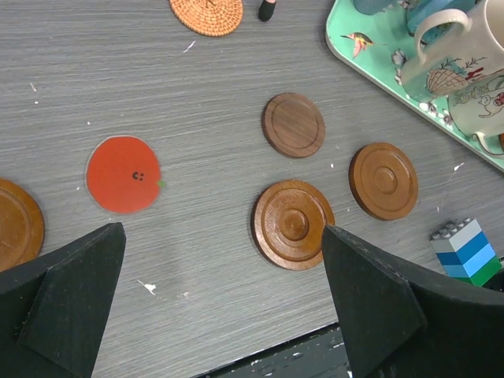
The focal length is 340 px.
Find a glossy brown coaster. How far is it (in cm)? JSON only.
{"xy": [382, 173], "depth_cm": 47.2}
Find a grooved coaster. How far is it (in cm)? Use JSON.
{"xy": [210, 16], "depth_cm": 44.0}
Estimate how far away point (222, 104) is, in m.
0.42
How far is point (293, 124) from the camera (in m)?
0.44
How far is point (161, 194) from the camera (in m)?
0.38
